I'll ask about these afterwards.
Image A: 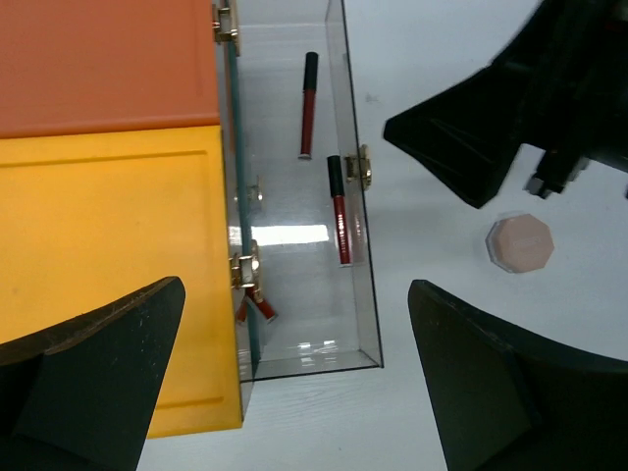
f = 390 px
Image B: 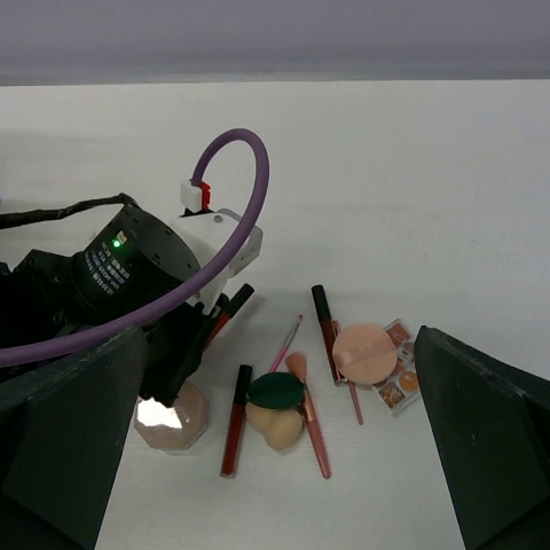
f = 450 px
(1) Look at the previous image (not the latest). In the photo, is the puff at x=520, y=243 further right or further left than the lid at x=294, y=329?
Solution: right
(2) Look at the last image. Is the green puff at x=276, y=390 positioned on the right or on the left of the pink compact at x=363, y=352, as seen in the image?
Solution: left
